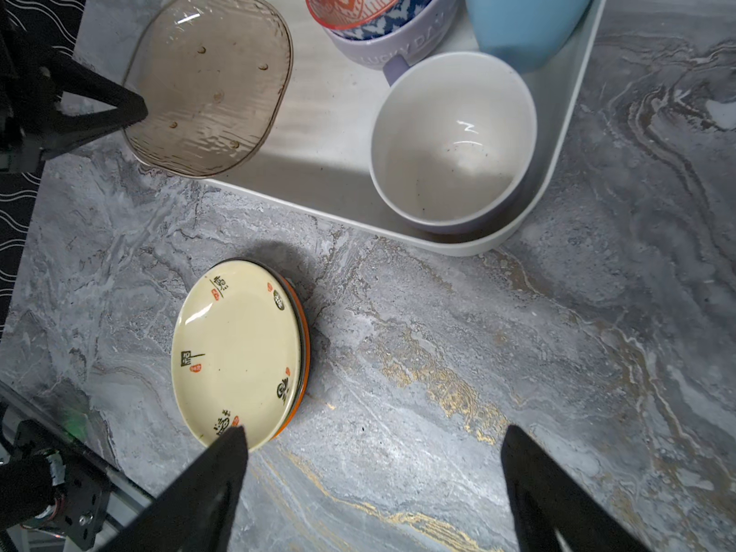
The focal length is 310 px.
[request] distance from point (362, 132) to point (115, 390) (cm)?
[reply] 40.1 cm.
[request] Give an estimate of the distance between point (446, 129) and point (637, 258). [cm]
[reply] 14.6 cm.
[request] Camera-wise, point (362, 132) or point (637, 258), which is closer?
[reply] Point (637, 258).
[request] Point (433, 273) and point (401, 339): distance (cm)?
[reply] 5.5 cm.
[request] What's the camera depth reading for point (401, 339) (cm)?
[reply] 24.8 cm.
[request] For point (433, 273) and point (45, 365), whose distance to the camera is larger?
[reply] Point (45, 365).
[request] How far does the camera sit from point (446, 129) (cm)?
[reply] 21.5 cm.
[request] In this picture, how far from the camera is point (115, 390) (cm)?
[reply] 37.8 cm.
